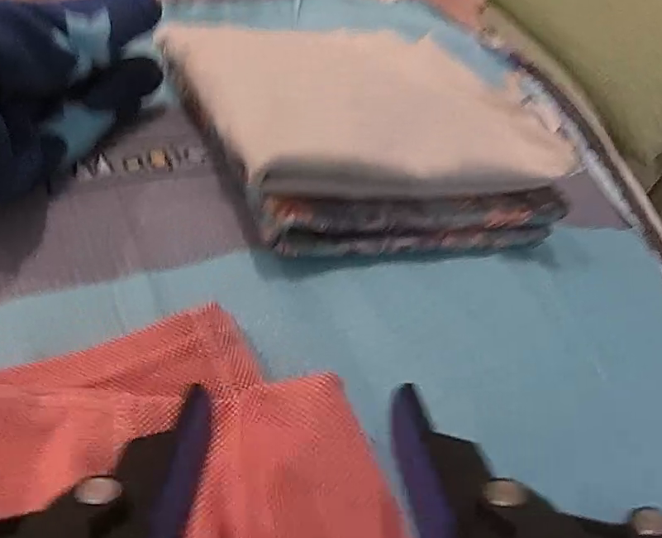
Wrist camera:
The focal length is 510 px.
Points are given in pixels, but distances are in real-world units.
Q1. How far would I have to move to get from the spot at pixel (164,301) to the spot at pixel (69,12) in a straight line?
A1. About 16.7 cm, straight-line.

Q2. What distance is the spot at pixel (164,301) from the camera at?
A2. 21.3 cm.

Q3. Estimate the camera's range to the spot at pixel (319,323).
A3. It's roughly 23.0 cm from the lens.

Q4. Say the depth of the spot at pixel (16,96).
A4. Around 19.2 cm.

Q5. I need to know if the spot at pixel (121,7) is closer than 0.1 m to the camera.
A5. No.

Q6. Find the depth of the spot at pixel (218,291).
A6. About 22.4 cm.

